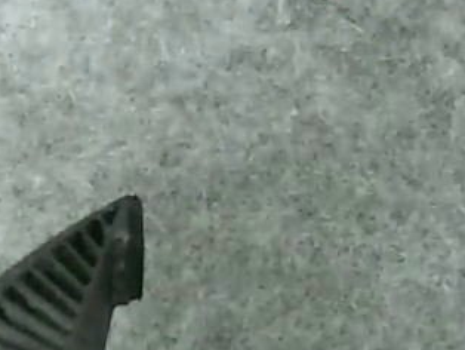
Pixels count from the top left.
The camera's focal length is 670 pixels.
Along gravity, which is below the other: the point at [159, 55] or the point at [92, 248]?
point at [159, 55]
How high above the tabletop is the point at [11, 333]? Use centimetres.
4
